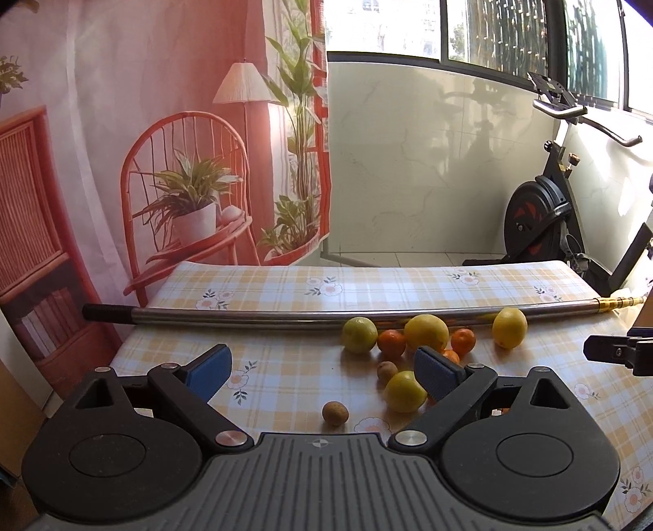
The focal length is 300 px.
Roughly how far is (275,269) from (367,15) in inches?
54.55

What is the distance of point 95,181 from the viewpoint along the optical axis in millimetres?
460

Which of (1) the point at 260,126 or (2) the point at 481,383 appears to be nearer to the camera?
(2) the point at 481,383

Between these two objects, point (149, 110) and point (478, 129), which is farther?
point (478, 129)

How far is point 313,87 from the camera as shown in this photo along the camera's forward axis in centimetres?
98.7

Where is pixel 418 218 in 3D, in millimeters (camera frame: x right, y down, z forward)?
(502, -300, 1509)

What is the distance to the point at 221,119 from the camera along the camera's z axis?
69.5 centimetres

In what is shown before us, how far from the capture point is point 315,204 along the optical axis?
1216 millimetres

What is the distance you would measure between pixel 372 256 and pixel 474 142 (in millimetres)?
818

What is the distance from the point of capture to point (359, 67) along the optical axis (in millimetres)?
1130

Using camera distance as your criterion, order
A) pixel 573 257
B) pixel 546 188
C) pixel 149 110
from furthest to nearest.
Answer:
pixel 546 188, pixel 573 257, pixel 149 110

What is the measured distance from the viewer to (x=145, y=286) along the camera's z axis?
642 millimetres

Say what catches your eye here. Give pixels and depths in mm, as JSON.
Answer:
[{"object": "long metal pole", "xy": [286, 317], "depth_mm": 428}, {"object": "small brown fruit", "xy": [335, 413], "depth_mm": 297}, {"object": "checked tablecloth", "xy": [286, 294], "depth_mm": 517}, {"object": "yellow lemon", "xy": [403, 391], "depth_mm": 298}, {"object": "green citrus", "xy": [359, 335], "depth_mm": 378}]

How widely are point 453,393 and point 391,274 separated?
0.50 m

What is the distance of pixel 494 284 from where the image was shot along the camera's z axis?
52.5 centimetres

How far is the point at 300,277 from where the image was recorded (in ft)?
1.85

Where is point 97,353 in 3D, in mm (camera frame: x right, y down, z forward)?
(-501, 172, 534)

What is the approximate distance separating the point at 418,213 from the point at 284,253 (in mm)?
774
